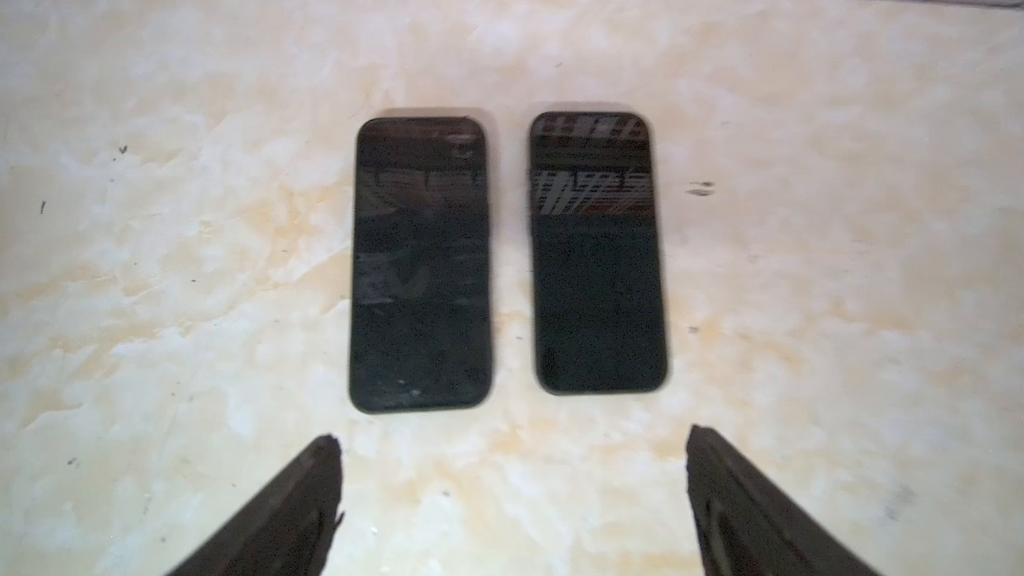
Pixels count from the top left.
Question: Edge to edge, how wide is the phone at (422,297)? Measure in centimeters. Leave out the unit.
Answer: 7.3

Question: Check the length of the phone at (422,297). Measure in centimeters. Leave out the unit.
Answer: 14.9

